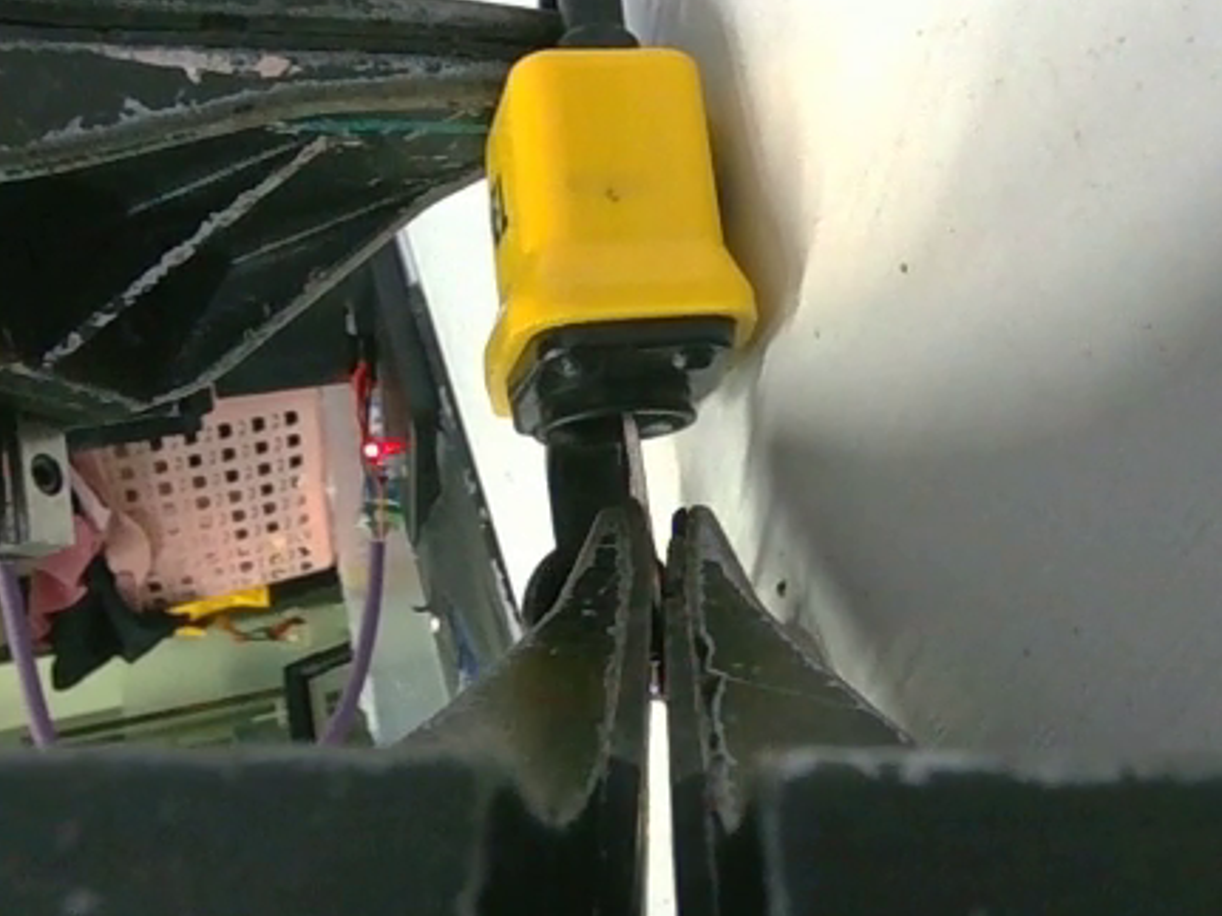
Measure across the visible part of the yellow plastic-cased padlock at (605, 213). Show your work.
Real size ≈ 2.6 cm
Endpoints: (493, 242), (713, 186)
Apparent size = √((713 - 493)² + (242 - 186)²) = 227 px
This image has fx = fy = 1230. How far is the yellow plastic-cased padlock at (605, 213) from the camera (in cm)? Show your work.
Depth = focal length · real size / apparent size = 1230 · 2.6 / 227 = 14.1 cm
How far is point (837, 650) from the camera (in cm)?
13.7
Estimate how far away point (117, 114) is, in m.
0.131
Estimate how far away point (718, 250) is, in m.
0.137
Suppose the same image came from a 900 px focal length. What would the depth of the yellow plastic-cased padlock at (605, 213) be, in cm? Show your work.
Depth = focal length · real size / apparent size = 900 · 2.6 / 227 = 10.3 cm
